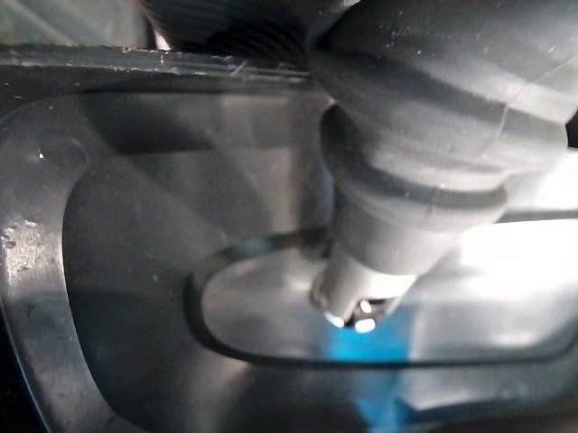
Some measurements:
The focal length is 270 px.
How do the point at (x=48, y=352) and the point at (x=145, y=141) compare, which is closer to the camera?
the point at (x=145, y=141)
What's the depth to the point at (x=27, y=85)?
76 millimetres
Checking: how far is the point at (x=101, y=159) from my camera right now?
96 millimetres
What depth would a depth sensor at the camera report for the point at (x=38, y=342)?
110 millimetres
